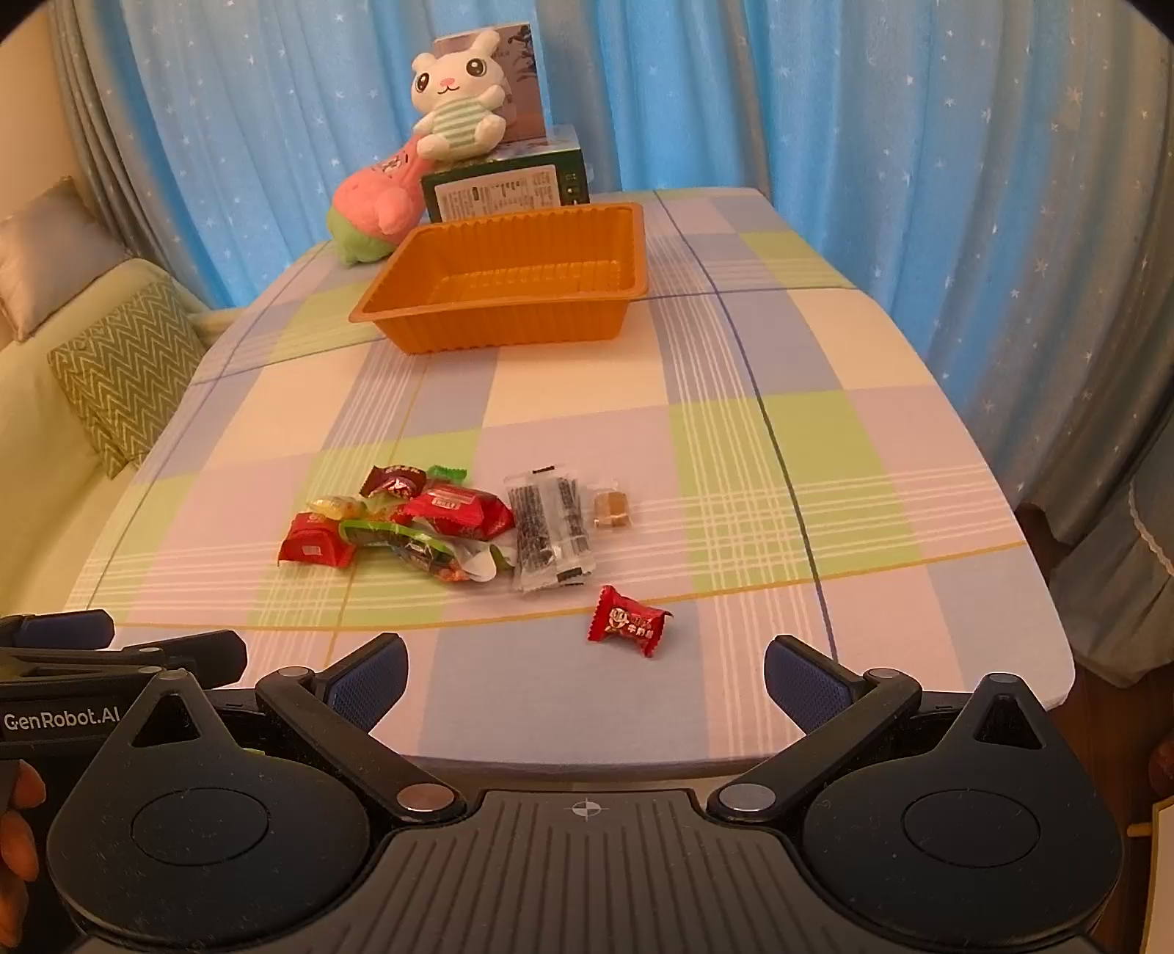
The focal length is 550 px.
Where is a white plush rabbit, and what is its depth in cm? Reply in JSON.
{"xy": [458, 91], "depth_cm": 52.3}
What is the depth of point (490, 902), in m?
0.041
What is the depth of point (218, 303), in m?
1.283
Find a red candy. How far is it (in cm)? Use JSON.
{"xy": [617, 614], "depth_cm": 28.0}
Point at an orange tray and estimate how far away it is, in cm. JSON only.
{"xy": [552, 273], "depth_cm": 58.1}
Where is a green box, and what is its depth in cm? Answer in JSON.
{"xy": [532, 173], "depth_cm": 57.7}
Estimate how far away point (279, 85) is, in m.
0.773
